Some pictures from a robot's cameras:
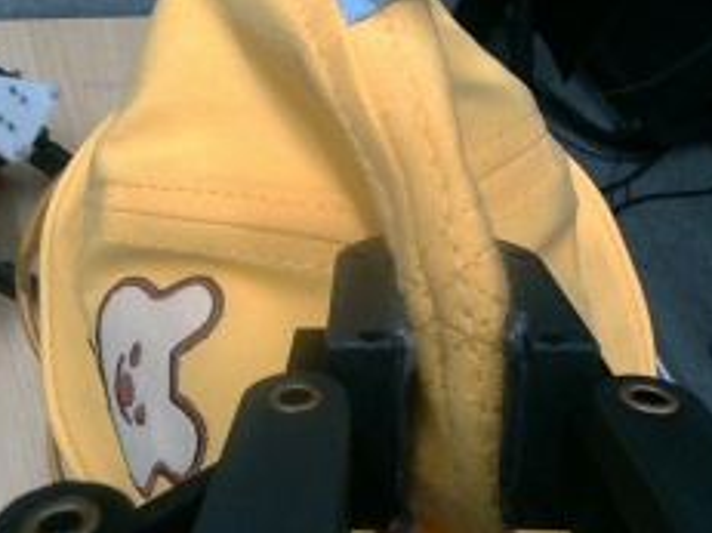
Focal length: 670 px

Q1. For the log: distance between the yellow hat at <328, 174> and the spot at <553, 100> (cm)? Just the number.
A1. 173.8

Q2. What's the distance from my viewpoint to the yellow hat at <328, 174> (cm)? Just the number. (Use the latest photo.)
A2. 12.0

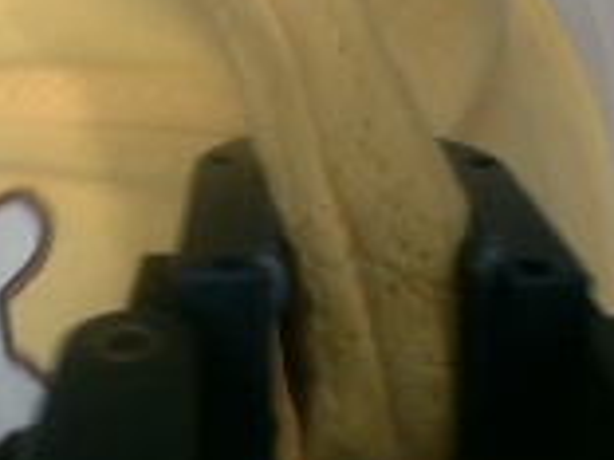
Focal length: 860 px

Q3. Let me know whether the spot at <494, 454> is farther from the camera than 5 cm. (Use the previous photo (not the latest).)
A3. Yes.

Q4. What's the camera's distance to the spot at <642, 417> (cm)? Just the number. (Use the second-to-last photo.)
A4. 6.9

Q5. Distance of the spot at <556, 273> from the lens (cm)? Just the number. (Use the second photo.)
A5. 7.9

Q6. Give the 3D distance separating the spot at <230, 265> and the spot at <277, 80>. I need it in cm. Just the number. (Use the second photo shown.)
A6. 1.9

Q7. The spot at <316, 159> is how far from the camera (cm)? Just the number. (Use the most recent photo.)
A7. 8.6

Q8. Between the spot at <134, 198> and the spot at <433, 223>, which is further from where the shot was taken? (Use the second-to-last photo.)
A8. spot at <134, 198>

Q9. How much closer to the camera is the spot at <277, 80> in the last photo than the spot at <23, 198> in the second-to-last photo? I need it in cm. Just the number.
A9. 37.4

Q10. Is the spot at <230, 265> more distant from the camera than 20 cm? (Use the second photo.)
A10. No.

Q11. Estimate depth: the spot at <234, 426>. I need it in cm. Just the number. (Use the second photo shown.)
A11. 8.1

